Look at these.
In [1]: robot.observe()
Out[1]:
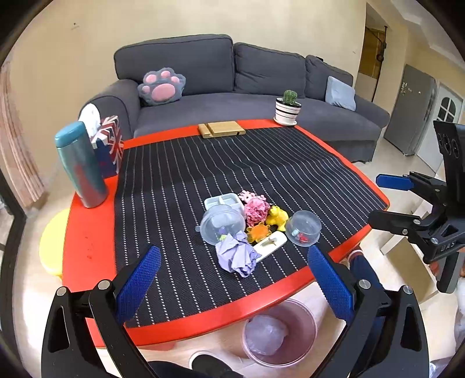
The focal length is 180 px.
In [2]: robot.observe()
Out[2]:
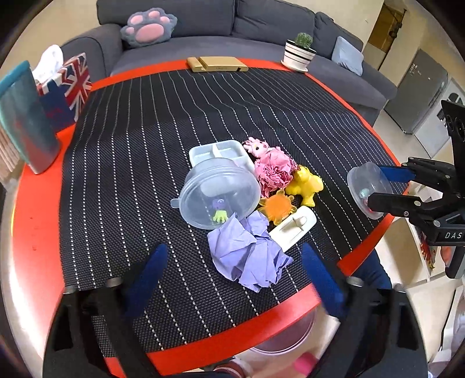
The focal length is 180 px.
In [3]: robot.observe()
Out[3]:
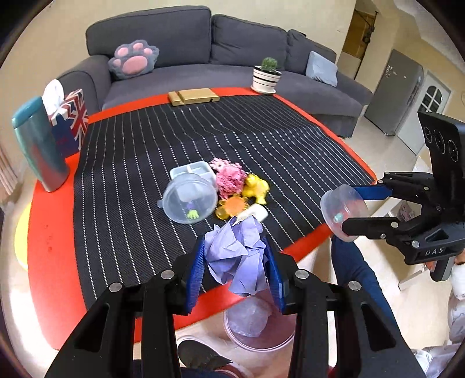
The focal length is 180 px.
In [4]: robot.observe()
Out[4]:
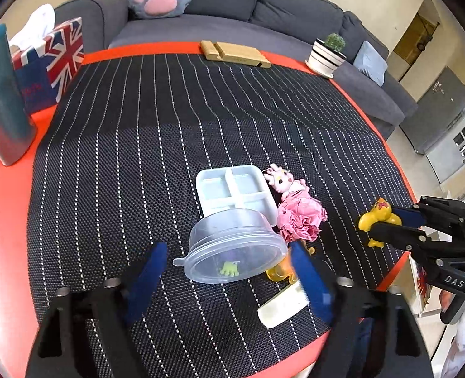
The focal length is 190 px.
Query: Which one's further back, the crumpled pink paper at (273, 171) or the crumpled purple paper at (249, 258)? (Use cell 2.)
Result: the crumpled pink paper
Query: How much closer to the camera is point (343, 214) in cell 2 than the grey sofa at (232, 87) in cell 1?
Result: 94.4 centimeters
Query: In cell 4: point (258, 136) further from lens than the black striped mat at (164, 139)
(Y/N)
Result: Y
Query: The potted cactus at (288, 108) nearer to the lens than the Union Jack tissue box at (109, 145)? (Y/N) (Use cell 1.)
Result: N
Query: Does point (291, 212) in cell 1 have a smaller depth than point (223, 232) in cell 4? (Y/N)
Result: N
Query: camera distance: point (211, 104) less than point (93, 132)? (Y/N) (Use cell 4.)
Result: N
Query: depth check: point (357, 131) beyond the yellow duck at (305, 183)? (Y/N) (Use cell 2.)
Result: Y
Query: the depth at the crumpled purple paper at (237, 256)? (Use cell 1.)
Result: 19.5 centimeters
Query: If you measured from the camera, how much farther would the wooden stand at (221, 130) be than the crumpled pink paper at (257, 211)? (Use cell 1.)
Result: 23.4 centimeters
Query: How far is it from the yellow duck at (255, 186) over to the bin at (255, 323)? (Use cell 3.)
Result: 50.5 centimeters
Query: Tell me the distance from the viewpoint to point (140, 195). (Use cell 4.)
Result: 13.7 centimeters
